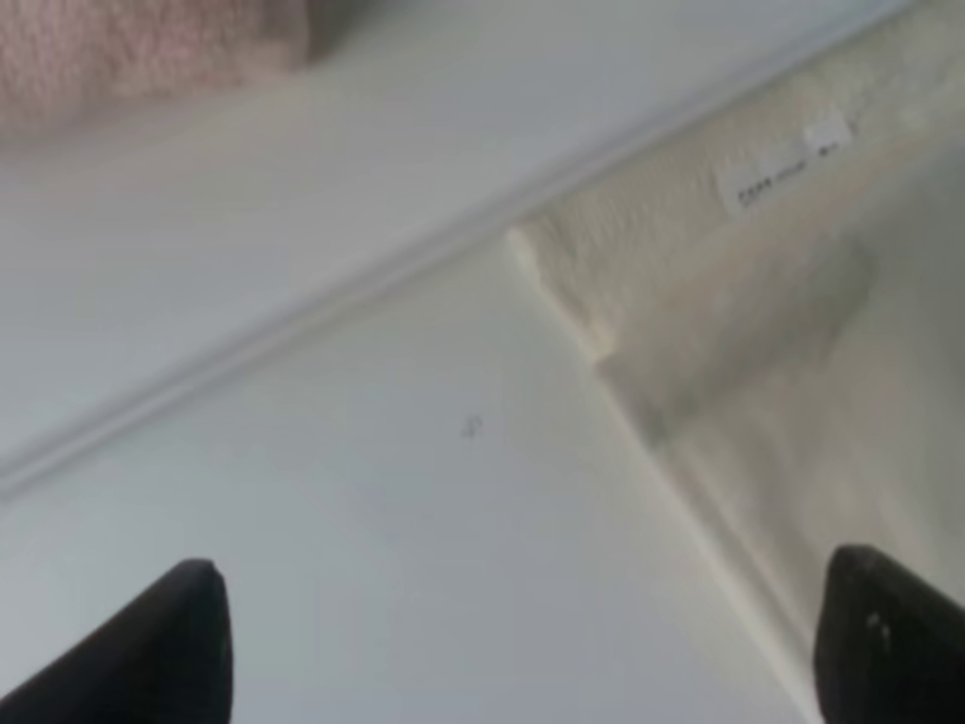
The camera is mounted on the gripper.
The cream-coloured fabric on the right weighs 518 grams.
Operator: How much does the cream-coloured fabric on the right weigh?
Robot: 518 grams
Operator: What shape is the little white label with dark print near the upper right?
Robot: Roughly rectangular
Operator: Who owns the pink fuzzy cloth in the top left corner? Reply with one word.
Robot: Unknown
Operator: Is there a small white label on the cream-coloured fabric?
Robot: Yes, a small white label with dark print is on it.
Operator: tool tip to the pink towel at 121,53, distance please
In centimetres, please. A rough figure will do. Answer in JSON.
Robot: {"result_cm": 11}
